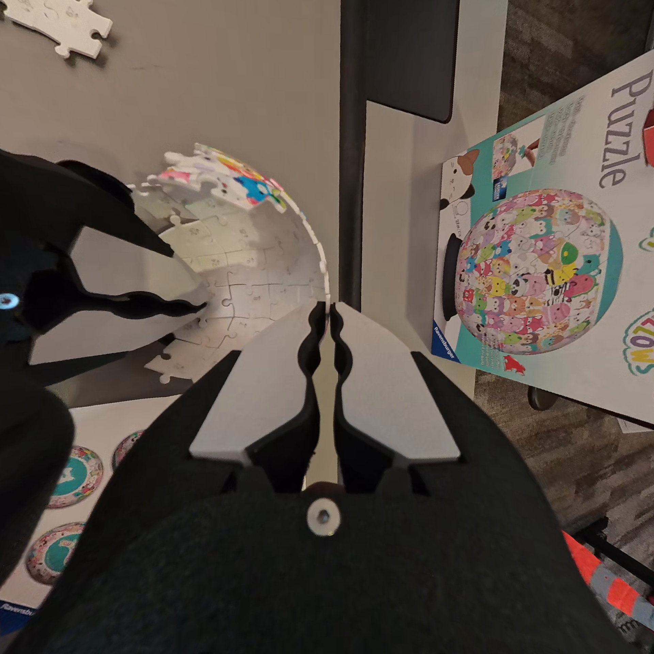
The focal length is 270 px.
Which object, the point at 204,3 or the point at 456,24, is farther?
the point at 456,24

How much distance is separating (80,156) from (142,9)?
0.316 feet

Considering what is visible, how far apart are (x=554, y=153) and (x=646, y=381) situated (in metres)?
0.148

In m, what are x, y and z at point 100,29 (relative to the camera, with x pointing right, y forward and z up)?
(-0.128, 0.155, 0.168)

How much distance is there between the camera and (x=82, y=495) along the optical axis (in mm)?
186

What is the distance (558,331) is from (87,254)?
0.858 ft

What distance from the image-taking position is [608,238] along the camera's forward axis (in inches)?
6.23

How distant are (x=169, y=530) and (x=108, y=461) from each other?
19.8cm

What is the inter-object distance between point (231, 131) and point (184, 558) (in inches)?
9.19

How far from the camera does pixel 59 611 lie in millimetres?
41

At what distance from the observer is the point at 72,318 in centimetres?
11.2

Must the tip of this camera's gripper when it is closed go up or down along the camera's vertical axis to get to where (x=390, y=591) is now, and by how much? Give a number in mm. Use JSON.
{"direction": "down", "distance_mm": 50}

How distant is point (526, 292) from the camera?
0.662ft

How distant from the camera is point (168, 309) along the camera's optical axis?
157 mm

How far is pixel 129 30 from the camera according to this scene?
0.164 meters

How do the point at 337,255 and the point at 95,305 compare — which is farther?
the point at 337,255

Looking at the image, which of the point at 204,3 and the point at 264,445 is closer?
the point at 264,445

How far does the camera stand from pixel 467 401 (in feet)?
0.253

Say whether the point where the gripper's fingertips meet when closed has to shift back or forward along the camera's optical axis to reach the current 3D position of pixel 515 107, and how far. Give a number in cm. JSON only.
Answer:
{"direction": "forward", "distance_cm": 103.4}

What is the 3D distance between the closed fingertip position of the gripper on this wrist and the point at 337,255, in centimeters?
10.8

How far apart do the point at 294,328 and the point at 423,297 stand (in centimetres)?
20.9

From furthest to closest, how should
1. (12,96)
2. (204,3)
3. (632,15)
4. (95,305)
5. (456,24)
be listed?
(632,15) > (456,24) > (204,3) > (12,96) > (95,305)

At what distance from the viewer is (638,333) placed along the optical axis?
0.488 ft

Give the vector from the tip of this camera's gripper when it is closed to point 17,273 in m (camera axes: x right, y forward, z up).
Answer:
(-0.100, -0.054, 0.007)

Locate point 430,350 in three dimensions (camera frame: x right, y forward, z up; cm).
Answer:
(11.0, 29.3, -2.5)

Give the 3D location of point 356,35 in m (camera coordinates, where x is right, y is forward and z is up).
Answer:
(0.023, 0.217, 0.231)

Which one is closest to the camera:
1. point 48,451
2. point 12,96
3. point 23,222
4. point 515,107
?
point 48,451
